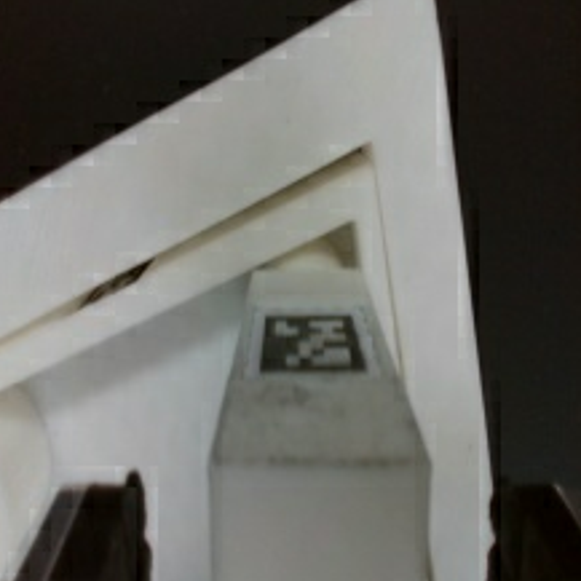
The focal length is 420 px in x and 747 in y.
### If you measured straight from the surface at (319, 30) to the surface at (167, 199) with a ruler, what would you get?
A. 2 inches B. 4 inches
A

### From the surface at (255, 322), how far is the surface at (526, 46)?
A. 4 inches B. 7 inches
A

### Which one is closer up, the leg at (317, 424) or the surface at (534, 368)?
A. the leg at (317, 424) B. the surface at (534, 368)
A

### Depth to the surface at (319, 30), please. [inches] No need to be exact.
4 inches

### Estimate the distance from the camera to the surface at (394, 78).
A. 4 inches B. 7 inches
A

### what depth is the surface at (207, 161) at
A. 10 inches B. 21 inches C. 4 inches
C

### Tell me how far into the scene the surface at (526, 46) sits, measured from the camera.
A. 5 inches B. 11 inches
A

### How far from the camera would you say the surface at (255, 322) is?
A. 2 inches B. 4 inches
B

